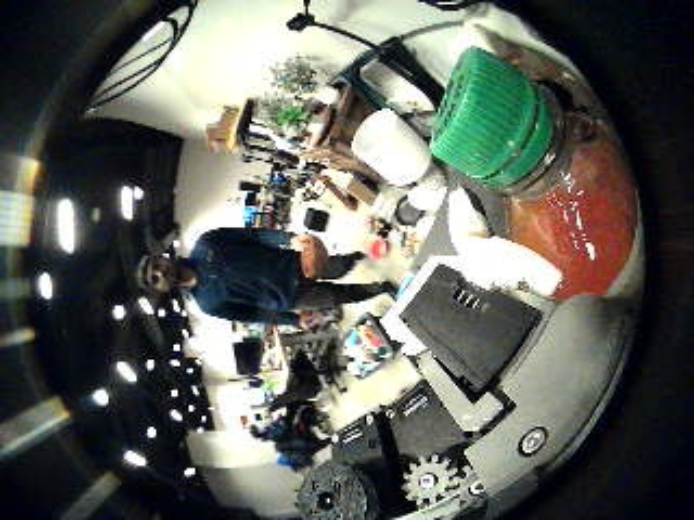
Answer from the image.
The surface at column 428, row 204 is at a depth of 56 cm.
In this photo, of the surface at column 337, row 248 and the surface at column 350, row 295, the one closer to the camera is the surface at column 350, row 295.
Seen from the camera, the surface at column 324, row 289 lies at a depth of 122 cm.
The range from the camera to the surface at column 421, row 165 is 72 cm.
